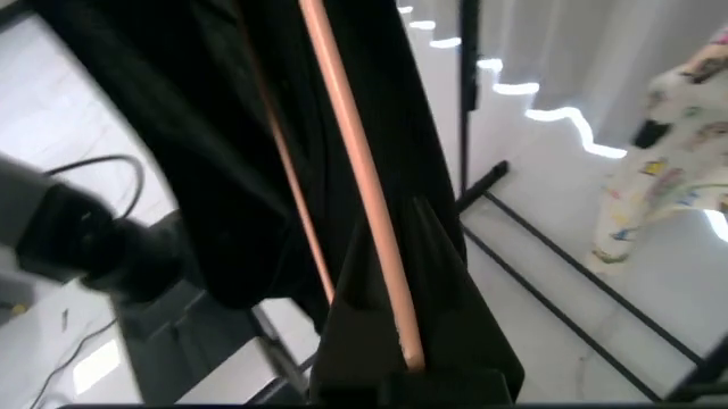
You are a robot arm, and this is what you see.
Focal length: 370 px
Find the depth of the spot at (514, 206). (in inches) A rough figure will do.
Around 46in.
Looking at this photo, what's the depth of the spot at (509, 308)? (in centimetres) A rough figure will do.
Around 103cm.
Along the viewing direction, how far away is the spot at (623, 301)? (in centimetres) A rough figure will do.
Around 96cm.
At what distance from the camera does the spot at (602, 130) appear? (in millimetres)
Around 1208mm.
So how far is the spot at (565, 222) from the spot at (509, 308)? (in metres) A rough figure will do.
Around 0.32m.
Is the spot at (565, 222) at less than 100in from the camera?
Yep.
